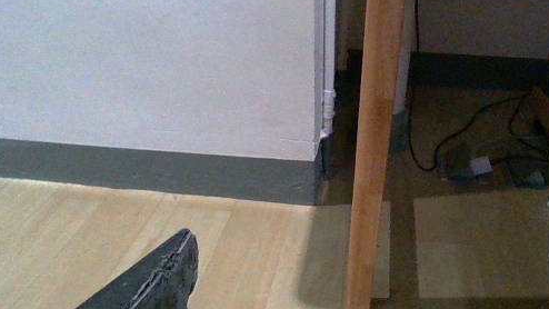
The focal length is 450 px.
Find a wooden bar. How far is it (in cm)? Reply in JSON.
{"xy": [379, 11], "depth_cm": 42.4}
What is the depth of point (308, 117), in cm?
82.0
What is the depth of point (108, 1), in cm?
71.2
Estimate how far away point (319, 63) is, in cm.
77.7
